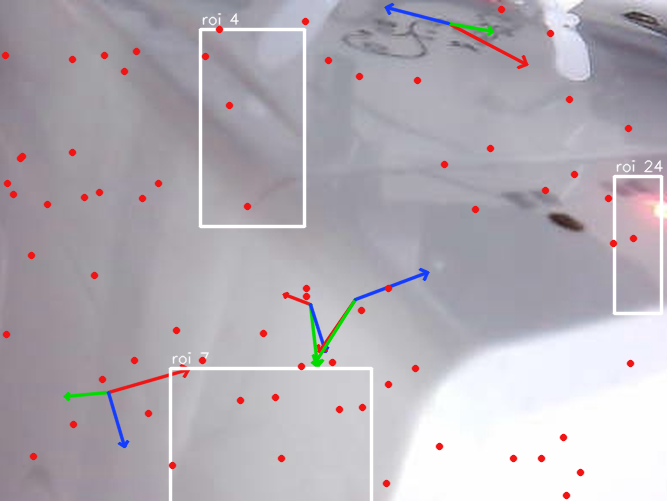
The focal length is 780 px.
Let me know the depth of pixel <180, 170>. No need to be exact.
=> About 5 inches.
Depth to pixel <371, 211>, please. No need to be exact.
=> About 4 inches.
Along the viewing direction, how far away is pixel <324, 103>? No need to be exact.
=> About 5 inches.
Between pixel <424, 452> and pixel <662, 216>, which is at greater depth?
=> Pixel <662, 216>.
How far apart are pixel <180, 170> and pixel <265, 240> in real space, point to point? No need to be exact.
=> About 1 inch.
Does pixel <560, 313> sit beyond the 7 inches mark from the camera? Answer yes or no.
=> No.
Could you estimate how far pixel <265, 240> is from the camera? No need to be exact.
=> About 4 inches.
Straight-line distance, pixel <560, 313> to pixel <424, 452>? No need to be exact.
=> About 1 inch.
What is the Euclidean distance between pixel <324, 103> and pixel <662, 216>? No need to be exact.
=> About 2 inches.
